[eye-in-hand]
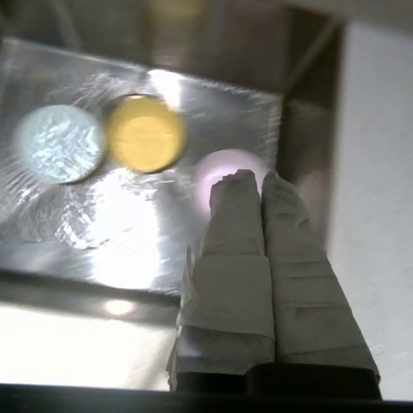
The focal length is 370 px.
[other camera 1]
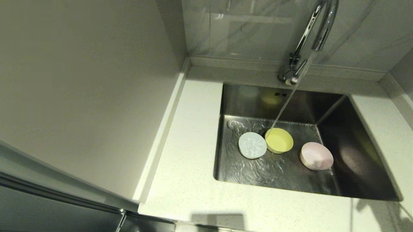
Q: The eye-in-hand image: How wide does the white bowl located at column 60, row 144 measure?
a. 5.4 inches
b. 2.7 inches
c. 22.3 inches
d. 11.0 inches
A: a
